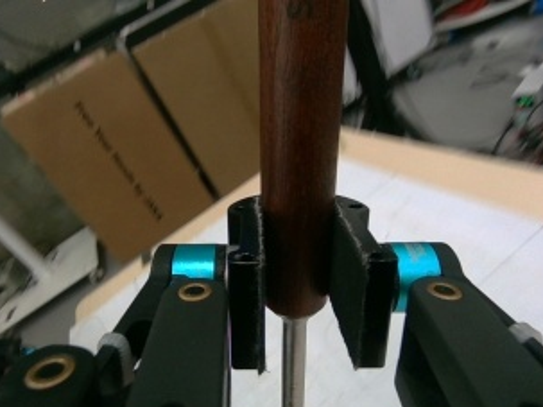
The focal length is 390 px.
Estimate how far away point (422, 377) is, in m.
0.067
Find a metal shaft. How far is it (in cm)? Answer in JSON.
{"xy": [294, 325], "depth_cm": 10.5}
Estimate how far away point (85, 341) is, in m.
0.559
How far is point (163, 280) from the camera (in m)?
0.080
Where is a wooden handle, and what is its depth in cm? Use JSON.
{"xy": [303, 24], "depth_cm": 7.5}
